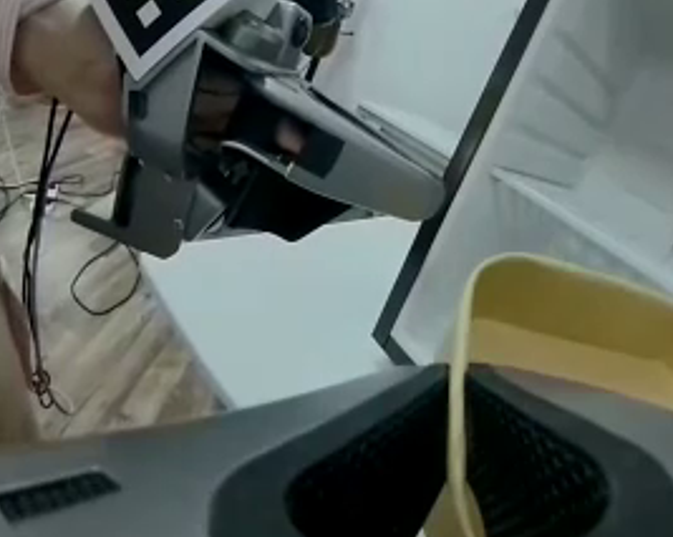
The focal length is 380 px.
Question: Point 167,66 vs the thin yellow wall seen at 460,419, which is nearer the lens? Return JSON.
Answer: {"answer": "thin yellow wall seen at 460,419"}

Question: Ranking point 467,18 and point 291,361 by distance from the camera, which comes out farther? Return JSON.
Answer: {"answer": "point 467,18"}

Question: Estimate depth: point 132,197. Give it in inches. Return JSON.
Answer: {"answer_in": 7.1}

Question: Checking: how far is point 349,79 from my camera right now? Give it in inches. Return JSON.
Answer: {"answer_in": 87.4}

